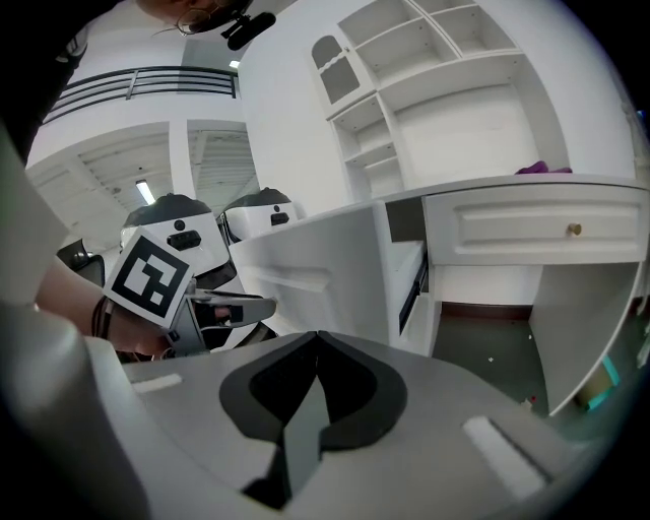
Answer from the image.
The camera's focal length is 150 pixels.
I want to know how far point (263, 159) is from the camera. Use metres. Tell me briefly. Somewhere near 1.512 m.
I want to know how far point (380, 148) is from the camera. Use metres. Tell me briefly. Somewhere near 0.575 m.
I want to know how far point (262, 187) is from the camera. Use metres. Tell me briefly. Somewhere near 1.692 m.
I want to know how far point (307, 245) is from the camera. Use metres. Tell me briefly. Somewhere near 0.150 m.
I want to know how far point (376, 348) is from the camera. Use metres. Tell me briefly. Somewhere near 0.082 m.
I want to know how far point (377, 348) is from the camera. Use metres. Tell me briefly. Somewhere near 0.082 m.
